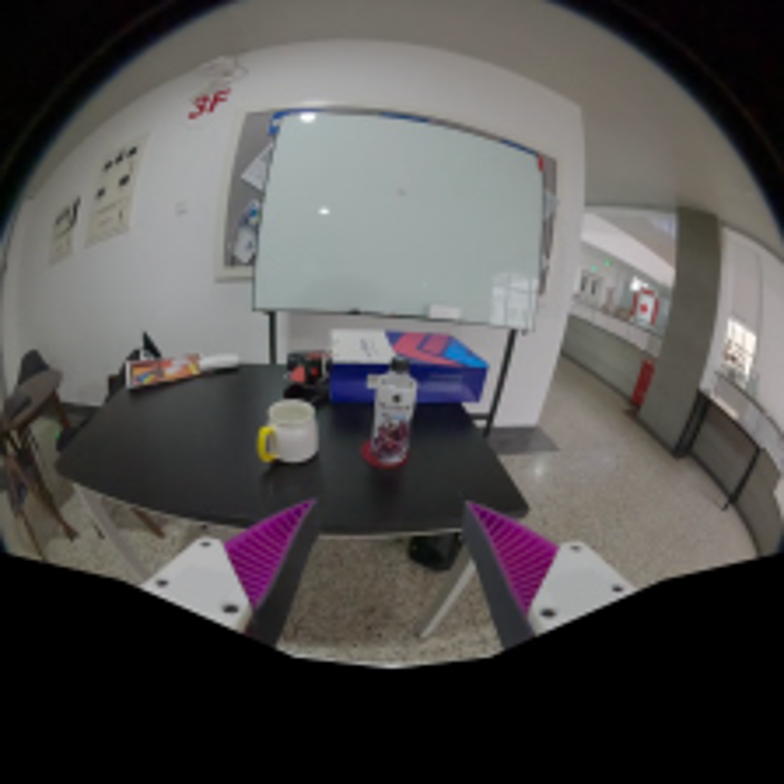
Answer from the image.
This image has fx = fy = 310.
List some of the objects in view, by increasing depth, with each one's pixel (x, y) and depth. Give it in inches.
1. clear plastic bottle: [397, 390]; 18.6 in
2. white mug: [292, 432]; 19.0 in
3. black and red object: [306, 376]; 29.6 in
4. blue cardboard box: [446, 369]; 29.6 in
5. whiteboard: [379, 215]; 40.8 in
6. black bag: [439, 551]; 44.1 in
7. black and red object: [645, 376]; 109.3 in

